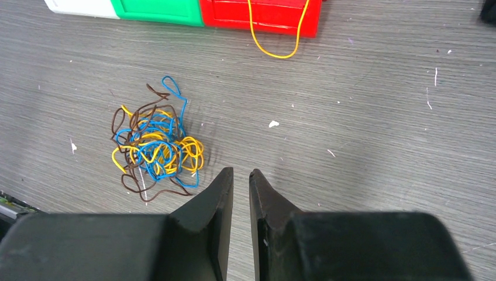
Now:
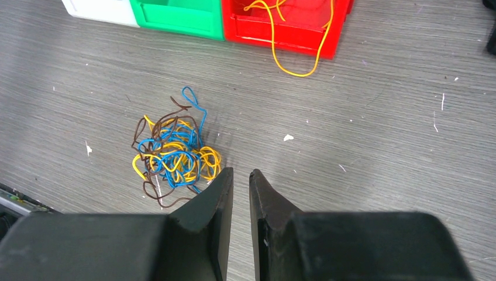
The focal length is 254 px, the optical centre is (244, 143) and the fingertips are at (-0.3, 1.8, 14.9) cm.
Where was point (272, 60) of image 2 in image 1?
[254, 44]
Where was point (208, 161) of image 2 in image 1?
[191, 152]
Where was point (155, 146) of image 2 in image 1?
[134, 137]
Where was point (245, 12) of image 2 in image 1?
out of view
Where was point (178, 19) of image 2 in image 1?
[156, 7]
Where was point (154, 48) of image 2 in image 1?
[137, 41]
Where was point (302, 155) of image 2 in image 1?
[288, 141]
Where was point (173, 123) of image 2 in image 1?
[152, 112]
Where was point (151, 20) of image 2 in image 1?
[129, 9]
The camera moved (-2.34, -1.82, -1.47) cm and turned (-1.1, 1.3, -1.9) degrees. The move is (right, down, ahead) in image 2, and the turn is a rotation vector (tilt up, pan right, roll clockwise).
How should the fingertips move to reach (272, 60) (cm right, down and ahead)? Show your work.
In image 1: (254, 44)
Lens distortion: small
Without the rotation = (254, 44) rotated by (1.1, -1.3, 1.9) degrees = (252, 39)
Parallax in y = 39 - 60 = -21 px
Pixels from centre = 39 - 143 = -104 px
Depth = (focal length * move down - pixels from centre * move ahead) / parallax = (254 * (-1.82) - (-104) * (-1.47)) / (-21) = (-462.28 - 152.88) / (-21) = -615.16 / (-21) = 29.3 cm
Right of the camera = (x - centre x) * depth / focal length = (272 - 244) * 29.3 / 254 = 3.2 cm
Down from the camera = (y - centre y) * depth / focal length = (60 - 143) * 29.3 / 254 = -9.6 cm
From the fingertips = (right, down, depth) - fingertips = (3.2, -9.6, 29.3) - (-0.3, 1.8, 14.9) = (3.5, -11.4, 14.4) cm
Between the fingers? no
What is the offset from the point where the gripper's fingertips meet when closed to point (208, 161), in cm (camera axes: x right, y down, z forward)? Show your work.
In image 1: (191, 152)
Lens distortion: small
Without the rotation = (191, 152) rotated by (1.1, -1.3, 1.9) degrees = (185, 145)
Parallax in x = 185 - 208 = -23 px
Pixels from centre = 185 - 244 = -59 px
Depth = (focal length * move right - pixels from centre * move ahead) / parallax = (254 * (-2.34) - (-59) * (-1.47)) / (-23) = (-594.36 - 86.73) / (-23) = -681.09 / (-23) = 29.6 cm
Right of the camera = (x - centre x) * depth / focal length = (208 - 244) * 29.6 / 254 = -4.2 cm
Down from the camera = (y - centre y) * depth / focal length = (161 - 143) * 29.6 / 254 = 2.1 cm
From the fingertips = (right, down, depth) - fingertips = (-4.2, 2.1, 29.6) - (-0.3, 1.8, 14.9) = (-3.9, 0.3, 14.7) cm
Between the fingers? no
